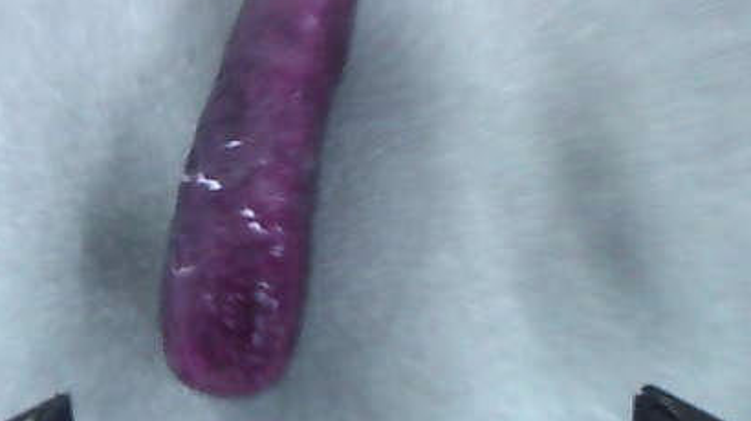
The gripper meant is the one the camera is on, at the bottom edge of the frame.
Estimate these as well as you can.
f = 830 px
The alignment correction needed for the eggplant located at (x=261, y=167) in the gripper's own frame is 2.5cm to the left and 1.5cm up.
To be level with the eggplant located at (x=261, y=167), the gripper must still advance 9.9cm.
